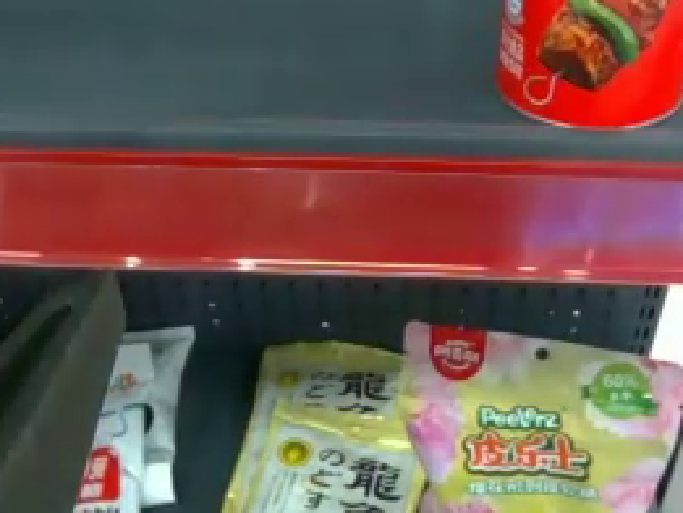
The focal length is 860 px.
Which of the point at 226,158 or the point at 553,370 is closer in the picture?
the point at 226,158

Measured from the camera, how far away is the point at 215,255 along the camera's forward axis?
292mm

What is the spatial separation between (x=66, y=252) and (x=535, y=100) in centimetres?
16.4

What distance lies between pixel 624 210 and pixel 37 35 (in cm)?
23.8

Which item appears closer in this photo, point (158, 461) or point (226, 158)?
point (226, 158)

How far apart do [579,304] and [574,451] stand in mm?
235

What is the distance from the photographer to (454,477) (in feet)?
1.837

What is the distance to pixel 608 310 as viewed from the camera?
0.738 metres

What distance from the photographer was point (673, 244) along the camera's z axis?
0.279 metres

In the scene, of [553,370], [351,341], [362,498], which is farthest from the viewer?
[351,341]

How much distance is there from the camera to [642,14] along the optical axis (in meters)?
0.254

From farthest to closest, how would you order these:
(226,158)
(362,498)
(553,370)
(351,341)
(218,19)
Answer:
(351,341) > (362,498) > (553,370) > (218,19) > (226,158)

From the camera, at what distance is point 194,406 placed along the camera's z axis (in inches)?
29.56

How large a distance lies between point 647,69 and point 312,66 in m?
0.120

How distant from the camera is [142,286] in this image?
79.2cm

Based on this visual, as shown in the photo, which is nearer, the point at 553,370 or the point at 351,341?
the point at 553,370

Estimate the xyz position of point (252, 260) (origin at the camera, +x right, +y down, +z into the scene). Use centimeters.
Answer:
(-3.1, 0.2, 29.1)

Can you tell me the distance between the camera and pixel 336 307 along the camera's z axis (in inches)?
30.65

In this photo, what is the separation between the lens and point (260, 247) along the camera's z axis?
0.289 m

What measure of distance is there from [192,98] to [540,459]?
34.6 cm

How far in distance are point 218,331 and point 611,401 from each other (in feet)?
1.327

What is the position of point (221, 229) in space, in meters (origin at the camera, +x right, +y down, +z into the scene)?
(-0.041, -0.008, 0.289)

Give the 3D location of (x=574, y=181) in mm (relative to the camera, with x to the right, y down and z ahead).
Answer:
(74, -23, 274)
